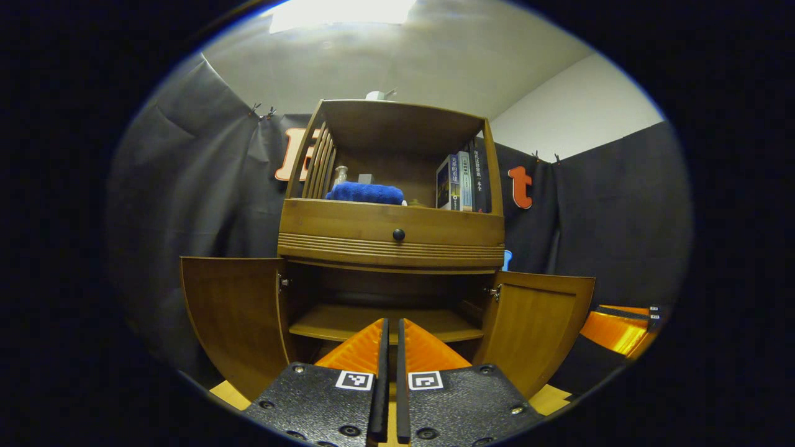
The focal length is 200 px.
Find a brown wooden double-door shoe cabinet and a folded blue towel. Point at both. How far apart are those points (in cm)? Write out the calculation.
Brown wooden double-door shoe cabinet: at (391, 236), depth ≈ 41.3 cm
Folded blue towel: at (364, 192), depth ≈ 44.8 cm
Difference in the image plane ≈ 12.8 cm
Depth difference = 44.8 − 41.3 = 3.5 cm
Distance = √(difference in the image plane² + depth difference²) = √(12.8² + 3.5²) = 13.3 cm
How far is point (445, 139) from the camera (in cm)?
67.8
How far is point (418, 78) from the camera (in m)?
1.190
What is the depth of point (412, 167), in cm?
79.5
